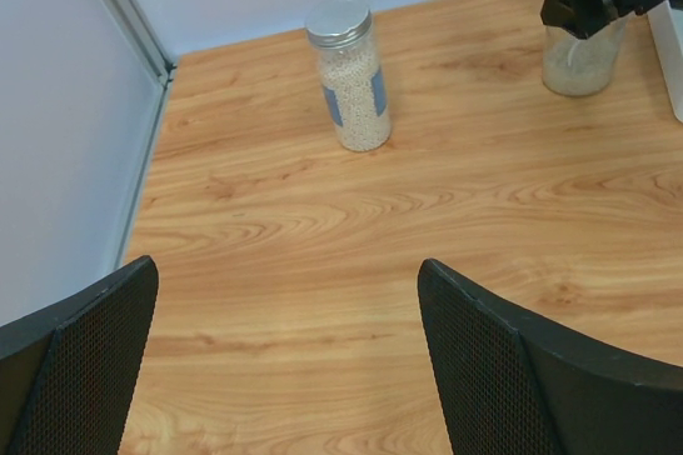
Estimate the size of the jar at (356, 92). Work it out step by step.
Actual size ≈ 15.3 cm
Opposite edges: (333, 0), (370, 148)
Size in pixels = sqrt((370 - 333)^2 + (148 - 0)^2) = 153 px
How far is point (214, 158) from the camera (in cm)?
57.9
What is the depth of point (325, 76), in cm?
45.2
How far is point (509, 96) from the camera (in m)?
0.509
